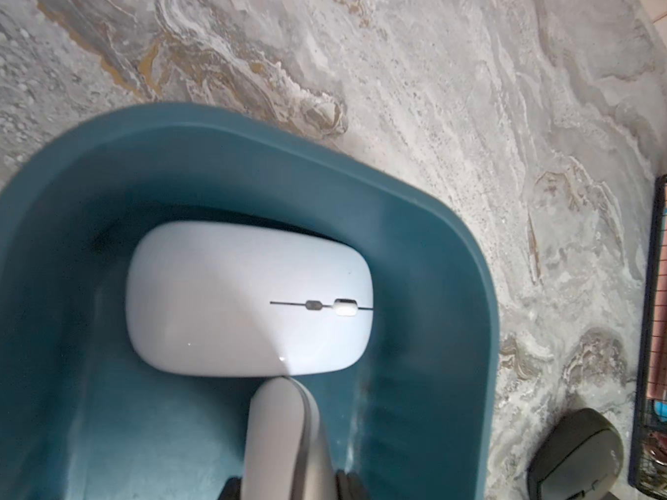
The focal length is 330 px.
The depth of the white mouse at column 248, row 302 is 5.2in.
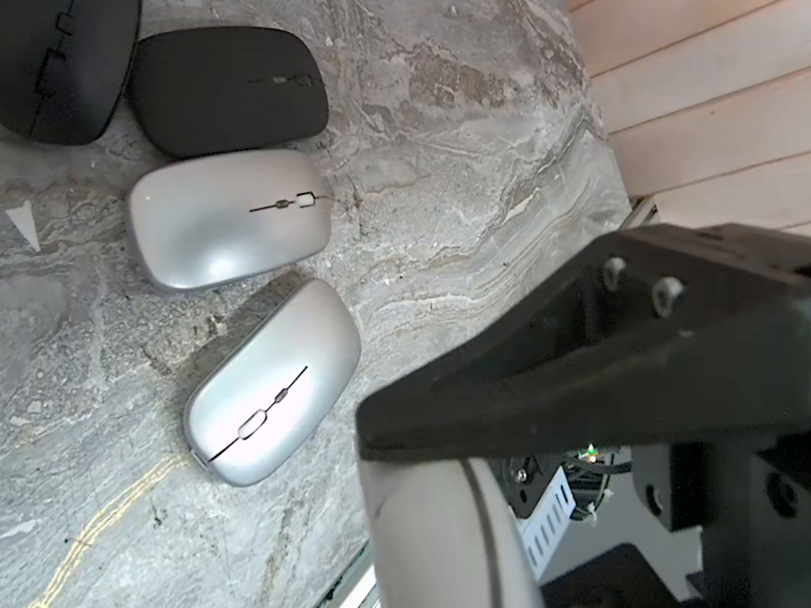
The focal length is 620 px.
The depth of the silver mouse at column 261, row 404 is 11.6in.
